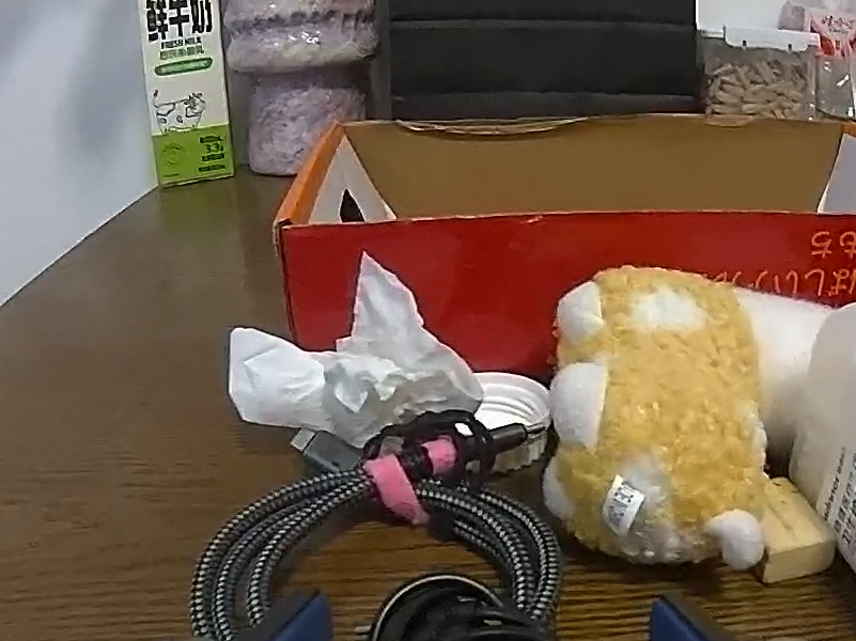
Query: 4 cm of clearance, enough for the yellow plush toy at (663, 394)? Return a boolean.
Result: false
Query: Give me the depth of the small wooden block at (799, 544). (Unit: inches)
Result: 7.7 in
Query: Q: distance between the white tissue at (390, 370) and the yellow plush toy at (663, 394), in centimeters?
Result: 7.7 cm
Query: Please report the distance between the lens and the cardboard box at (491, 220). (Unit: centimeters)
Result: 24.7 cm
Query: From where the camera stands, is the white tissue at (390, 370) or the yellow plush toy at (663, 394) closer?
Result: the yellow plush toy
